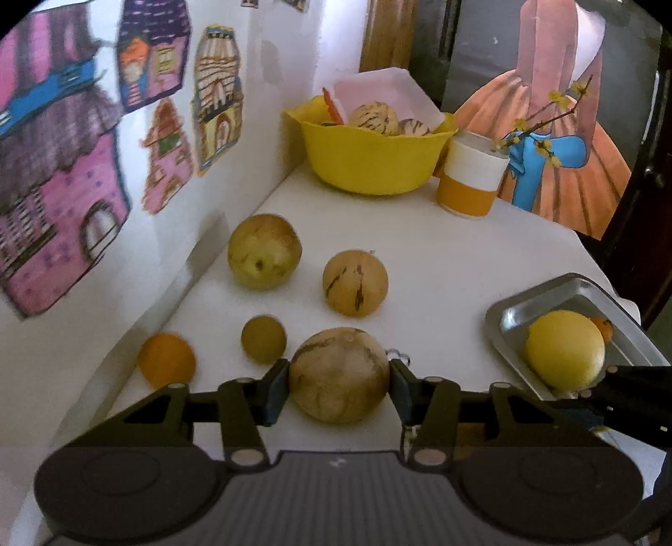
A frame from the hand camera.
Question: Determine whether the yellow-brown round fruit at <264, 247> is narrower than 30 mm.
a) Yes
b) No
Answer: b

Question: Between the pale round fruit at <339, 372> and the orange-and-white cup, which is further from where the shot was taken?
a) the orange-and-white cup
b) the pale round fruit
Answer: a

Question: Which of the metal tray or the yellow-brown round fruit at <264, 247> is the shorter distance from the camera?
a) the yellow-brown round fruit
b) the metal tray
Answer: a

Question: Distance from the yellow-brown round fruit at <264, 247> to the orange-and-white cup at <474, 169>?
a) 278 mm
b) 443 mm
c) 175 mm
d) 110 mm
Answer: a

